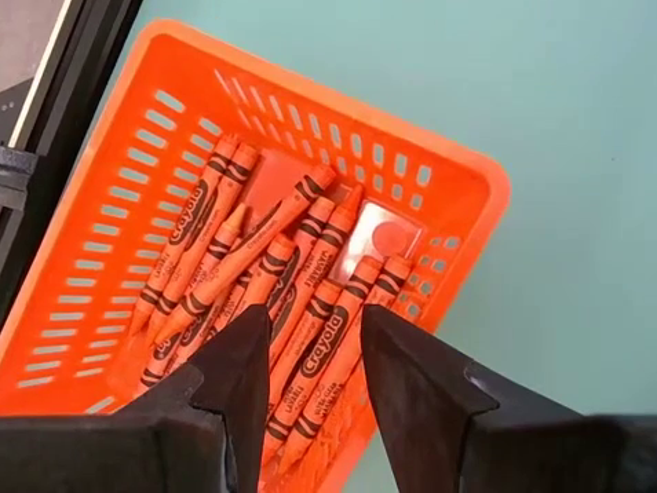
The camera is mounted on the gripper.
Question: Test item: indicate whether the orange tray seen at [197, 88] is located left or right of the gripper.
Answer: left

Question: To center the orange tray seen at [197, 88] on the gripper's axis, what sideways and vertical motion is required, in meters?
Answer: left 0.035 meters, up 0.055 meters

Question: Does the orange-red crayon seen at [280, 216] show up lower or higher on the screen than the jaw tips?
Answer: higher

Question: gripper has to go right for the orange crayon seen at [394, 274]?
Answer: yes

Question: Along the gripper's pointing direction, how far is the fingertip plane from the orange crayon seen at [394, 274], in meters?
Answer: 0.038 meters

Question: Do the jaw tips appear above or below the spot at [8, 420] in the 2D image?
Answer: above

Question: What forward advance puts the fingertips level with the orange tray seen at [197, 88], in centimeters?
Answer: 5.7 centimeters

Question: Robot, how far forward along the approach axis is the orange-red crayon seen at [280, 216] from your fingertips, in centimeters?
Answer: 5.1 centimeters

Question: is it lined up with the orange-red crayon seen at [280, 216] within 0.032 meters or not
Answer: yes

